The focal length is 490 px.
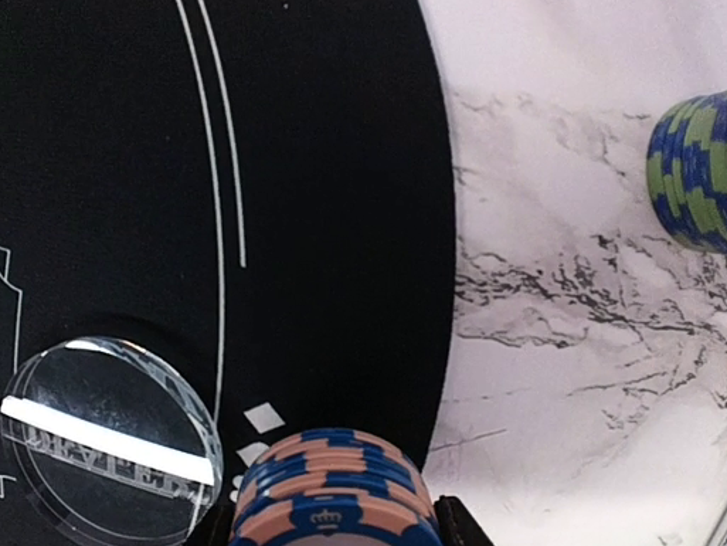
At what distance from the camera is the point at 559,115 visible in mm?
105

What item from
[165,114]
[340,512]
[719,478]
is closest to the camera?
[340,512]

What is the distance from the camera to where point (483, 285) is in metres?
0.11

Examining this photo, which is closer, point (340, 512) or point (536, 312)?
point (340, 512)

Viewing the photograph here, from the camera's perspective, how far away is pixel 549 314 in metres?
0.11

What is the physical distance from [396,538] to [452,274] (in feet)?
0.19

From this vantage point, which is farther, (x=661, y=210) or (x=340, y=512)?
(x=661, y=210)

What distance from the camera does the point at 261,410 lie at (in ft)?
0.35

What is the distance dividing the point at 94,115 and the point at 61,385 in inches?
2.55

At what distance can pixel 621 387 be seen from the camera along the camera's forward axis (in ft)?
0.37

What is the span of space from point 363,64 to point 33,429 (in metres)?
0.12

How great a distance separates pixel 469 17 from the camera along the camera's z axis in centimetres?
10.1

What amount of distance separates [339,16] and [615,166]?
0.241 ft

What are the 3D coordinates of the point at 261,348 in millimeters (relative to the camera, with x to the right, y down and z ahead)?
(-23, 17, 106)

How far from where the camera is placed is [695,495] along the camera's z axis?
12.0 cm

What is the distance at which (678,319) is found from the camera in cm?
11.2

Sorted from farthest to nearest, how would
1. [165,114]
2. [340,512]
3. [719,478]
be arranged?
1. [719,478]
2. [165,114]
3. [340,512]

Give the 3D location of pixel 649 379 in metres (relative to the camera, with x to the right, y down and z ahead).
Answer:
(0.077, 0.028, 0.114)

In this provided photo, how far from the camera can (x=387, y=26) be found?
0.10 m

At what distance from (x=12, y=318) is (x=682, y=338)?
17.7 centimetres

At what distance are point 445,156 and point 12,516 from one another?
0.526ft

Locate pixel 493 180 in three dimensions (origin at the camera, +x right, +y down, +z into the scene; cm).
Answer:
(2.9, -2.1, 10.6)
